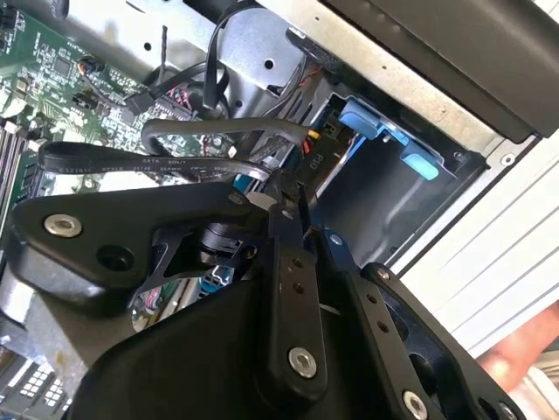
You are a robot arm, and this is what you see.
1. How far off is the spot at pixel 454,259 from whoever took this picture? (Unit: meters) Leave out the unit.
0.354
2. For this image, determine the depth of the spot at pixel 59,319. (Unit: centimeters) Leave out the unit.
6.3
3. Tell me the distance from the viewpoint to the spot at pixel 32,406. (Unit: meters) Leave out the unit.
0.312
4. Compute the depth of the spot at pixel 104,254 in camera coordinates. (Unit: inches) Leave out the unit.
2.8
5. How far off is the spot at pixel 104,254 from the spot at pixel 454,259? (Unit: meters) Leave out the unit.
0.360
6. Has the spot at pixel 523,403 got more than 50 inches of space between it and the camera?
No
